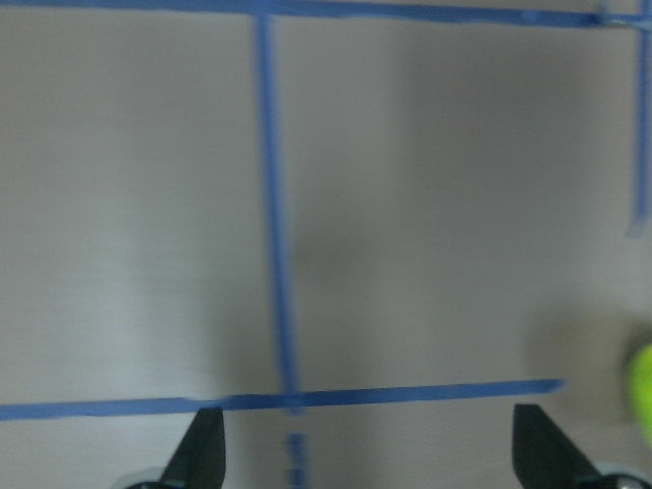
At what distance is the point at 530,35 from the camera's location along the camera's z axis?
0.297 meters

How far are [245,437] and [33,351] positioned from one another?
0.141 m

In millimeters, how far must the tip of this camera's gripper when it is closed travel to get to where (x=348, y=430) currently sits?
164

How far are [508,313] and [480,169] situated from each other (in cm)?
9.7

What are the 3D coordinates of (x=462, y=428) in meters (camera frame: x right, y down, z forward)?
(0.089, 0.125, 0.319)

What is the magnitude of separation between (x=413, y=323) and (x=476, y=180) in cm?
10.1

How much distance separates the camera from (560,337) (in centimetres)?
31.9

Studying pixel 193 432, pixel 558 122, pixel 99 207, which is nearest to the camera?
pixel 193 432

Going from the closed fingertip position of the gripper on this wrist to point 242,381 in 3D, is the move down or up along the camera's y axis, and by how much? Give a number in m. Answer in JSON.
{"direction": "down", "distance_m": 0.030}

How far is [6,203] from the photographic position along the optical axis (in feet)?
0.911

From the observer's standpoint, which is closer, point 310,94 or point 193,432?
point 193,432

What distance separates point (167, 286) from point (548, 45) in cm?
28.4

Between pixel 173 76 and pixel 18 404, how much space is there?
0.223 m

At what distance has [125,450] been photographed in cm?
29.9

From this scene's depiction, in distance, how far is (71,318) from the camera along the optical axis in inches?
11.33

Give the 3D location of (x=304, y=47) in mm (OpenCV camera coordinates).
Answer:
(-16, -119, 285)

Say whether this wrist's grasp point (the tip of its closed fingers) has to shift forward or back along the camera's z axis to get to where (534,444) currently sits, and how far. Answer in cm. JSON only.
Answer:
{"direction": "back", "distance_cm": 3.1}

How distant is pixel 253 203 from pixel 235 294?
0.059m

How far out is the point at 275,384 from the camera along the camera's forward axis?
0.304m

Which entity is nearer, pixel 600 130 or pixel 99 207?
pixel 99 207

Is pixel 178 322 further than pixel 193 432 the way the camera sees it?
Yes

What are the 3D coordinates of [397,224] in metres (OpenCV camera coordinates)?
(0.043, -0.012, 0.301)

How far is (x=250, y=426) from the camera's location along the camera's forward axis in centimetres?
30.5

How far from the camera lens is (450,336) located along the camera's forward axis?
1.023ft

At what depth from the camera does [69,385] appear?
292 millimetres

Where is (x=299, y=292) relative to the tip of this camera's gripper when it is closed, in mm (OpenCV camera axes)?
(-32, -27, 139)

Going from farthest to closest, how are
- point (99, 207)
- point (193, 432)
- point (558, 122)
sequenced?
point (558, 122) > point (99, 207) > point (193, 432)
